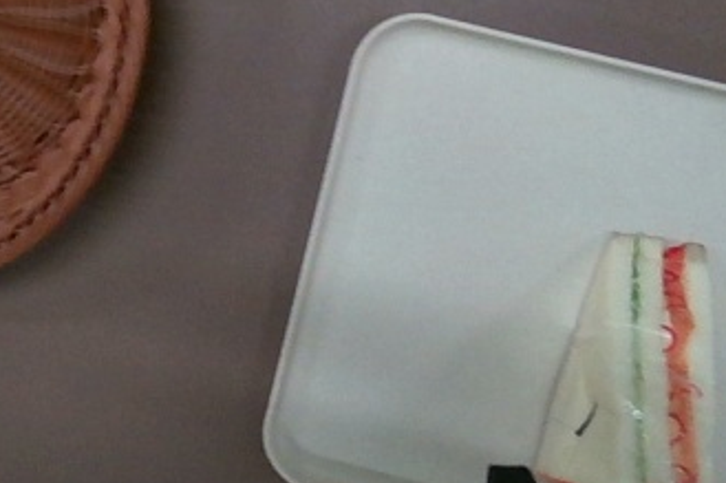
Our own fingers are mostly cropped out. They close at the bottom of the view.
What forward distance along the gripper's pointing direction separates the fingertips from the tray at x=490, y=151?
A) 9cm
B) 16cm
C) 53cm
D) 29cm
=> D
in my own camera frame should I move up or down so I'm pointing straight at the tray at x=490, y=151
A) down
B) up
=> B
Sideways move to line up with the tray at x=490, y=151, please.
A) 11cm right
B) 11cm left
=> A
